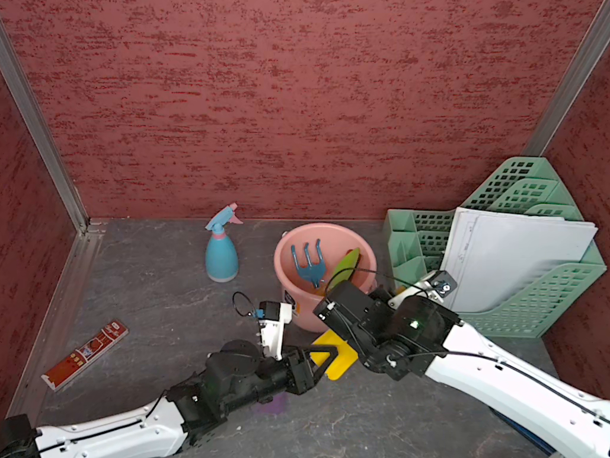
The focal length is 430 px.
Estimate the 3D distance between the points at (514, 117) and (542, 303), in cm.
44.4
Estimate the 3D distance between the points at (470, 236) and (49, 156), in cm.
99.6
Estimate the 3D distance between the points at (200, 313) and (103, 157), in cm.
47.3
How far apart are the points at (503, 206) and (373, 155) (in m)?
0.331
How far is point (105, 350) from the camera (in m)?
0.960
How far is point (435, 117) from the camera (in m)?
1.014
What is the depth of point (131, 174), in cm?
114.6
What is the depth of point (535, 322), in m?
0.956
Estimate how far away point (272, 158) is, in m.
1.103
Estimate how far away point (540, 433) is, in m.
0.447
